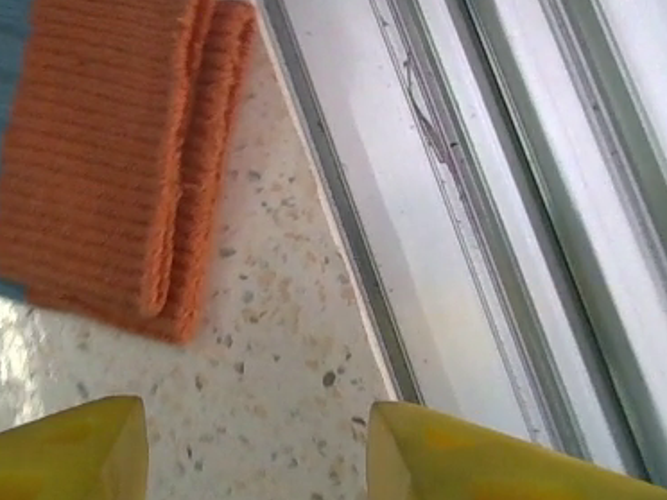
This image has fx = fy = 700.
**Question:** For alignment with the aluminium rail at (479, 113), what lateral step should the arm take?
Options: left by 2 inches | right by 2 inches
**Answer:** right by 2 inches

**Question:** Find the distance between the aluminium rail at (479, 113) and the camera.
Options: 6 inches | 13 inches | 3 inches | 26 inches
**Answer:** 6 inches

